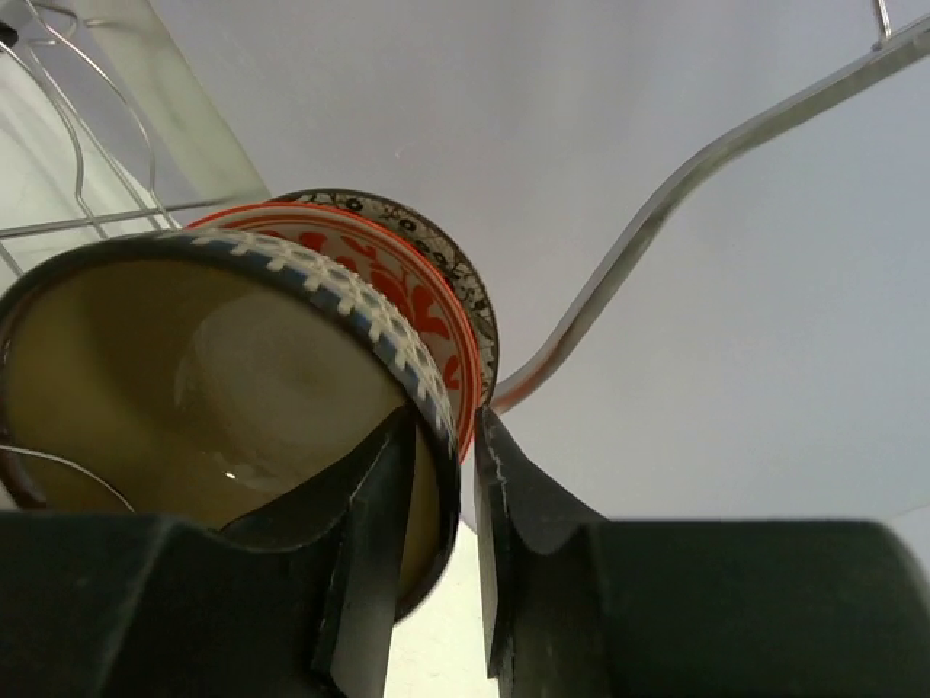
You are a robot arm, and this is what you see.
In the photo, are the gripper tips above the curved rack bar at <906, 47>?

No.

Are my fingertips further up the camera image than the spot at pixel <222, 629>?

Yes.

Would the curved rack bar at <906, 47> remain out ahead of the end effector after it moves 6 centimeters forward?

Yes.

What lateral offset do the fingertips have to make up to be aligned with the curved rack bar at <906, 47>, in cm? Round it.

16 centimeters to the right or so.

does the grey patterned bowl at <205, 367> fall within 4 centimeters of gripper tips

No.

